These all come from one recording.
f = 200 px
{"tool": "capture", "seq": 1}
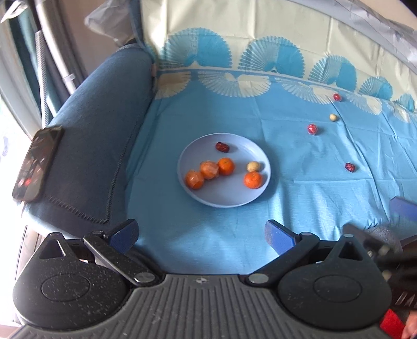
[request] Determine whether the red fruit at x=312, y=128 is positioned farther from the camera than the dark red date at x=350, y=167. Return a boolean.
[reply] true
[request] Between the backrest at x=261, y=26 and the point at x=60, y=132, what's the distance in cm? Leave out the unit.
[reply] 67.4
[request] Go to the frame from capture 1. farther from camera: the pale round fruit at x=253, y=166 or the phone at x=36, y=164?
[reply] pale round fruit
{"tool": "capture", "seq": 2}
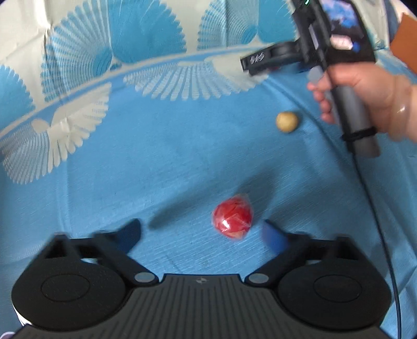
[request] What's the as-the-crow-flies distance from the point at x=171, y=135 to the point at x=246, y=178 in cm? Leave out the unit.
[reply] 9.5
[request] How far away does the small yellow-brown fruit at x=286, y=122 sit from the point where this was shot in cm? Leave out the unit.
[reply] 18.7
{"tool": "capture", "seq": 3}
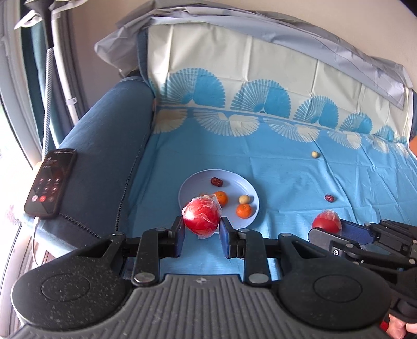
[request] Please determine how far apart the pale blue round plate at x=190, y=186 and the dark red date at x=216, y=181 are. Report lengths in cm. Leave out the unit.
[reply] 6.9
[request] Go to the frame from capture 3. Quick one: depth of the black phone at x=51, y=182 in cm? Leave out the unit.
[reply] 26.2
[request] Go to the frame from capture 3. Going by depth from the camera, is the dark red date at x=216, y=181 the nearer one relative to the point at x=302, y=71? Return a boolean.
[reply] true
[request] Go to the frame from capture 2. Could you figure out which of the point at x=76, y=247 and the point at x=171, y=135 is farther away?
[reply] point at x=171, y=135
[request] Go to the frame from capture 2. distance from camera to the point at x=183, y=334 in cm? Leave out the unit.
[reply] 3.7
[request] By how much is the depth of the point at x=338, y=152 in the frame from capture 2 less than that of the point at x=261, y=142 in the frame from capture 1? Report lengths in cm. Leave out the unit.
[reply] 28.6
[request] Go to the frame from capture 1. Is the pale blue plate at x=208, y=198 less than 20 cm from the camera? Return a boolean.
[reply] false
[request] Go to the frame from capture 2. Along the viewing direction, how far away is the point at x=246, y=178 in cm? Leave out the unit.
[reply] 17.4
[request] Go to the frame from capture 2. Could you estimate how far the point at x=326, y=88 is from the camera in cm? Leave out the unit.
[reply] 14.8
